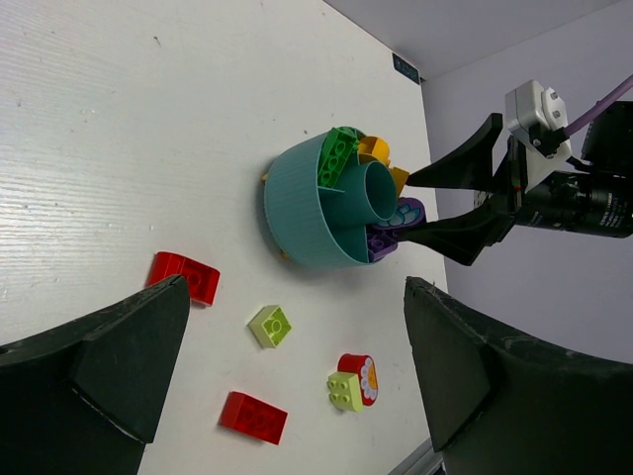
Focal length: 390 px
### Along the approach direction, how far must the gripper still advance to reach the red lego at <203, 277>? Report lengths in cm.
11.1 centimetres from the fingertips.

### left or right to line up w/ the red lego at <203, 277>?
Should be left.

